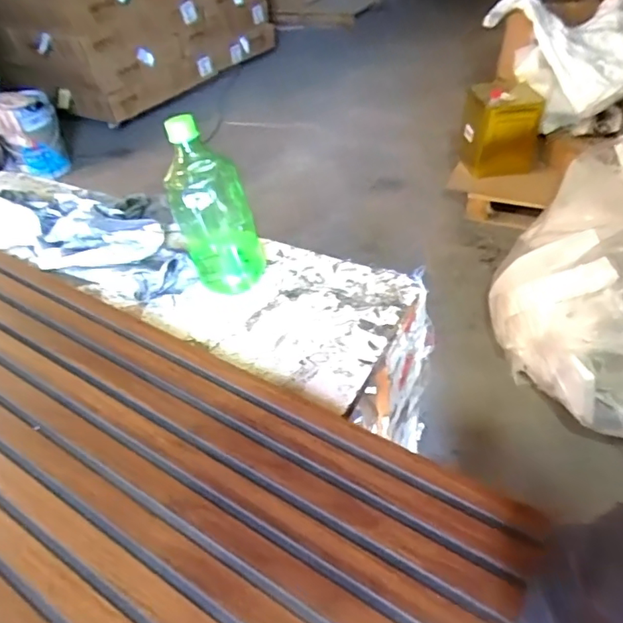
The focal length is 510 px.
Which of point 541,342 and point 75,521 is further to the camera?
point 541,342

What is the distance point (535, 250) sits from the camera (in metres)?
1.560

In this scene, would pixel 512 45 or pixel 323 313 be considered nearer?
pixel 323 313

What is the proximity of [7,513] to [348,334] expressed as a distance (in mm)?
355

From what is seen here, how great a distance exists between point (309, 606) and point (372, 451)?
0.131 metres

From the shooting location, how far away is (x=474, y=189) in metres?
2.183

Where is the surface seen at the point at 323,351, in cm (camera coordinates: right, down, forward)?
(1.2, 4.3, 55.3)

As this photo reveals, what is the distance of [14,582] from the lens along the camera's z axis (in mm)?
385

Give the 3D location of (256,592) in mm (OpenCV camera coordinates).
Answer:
(-39, 199, 365)

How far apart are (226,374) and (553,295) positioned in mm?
1141

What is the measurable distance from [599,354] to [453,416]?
1.321 ft

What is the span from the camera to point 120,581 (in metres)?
0.379

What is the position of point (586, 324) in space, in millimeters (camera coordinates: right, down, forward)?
(688, 32, 1289)

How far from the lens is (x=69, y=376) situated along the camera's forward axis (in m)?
0.530

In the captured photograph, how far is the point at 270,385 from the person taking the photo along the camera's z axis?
504 mm

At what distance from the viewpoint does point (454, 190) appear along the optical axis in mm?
2168

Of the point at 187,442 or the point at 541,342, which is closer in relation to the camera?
the point at 187,442

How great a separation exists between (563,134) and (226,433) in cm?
234.8

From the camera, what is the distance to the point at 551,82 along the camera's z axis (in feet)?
7.273

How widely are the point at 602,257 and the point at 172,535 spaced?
4.250ft

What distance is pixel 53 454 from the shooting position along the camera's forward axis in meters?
0.466

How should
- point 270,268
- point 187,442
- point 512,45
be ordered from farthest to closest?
1. point 512,45
2. point 270,268
3. point 187,442

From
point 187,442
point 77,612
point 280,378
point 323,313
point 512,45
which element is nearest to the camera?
point 77,612
